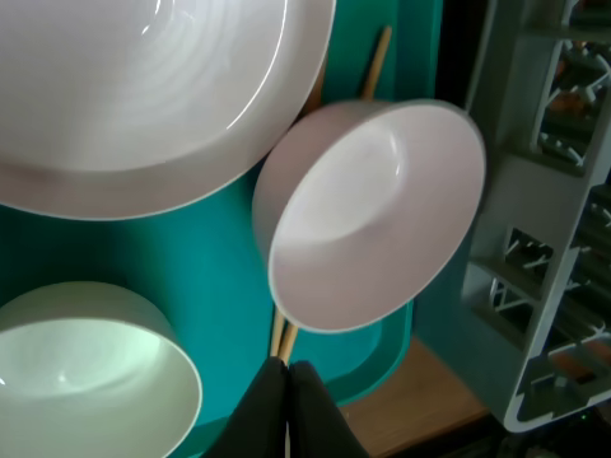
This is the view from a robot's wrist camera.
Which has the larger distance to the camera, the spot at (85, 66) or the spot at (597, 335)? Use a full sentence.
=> Comparing how far the spot at (85, 66) and the spot at (597, 335) are from the camera, the farther is the spot at (597, 335).
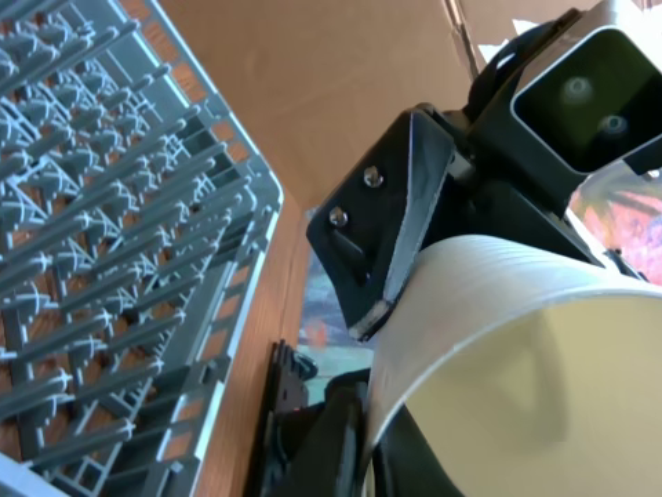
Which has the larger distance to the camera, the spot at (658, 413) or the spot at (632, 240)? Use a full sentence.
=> Comparing how far the spot at (658, 413) and the spot at (632, 240) are from the camera, the farther is the spot at (632, 240).
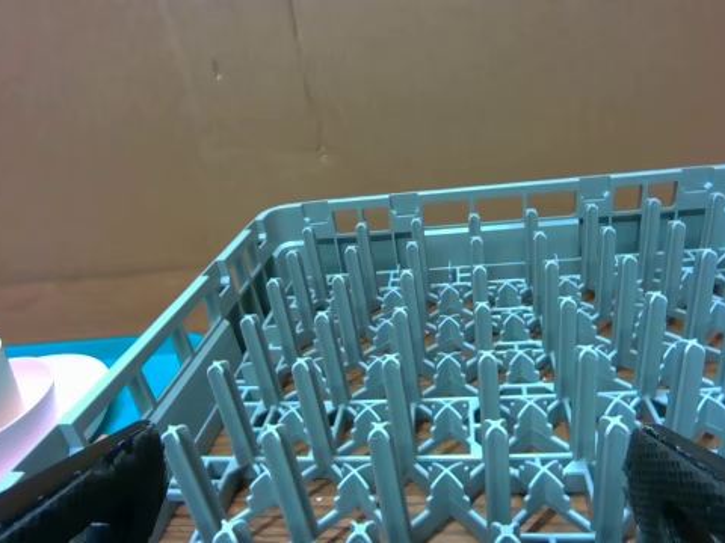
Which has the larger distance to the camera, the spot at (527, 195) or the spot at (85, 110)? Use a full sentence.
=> Comparing how far the spot at (527, 195) and the spot at (85, 110) are from the camera, the farther is the spot at (85, 110).
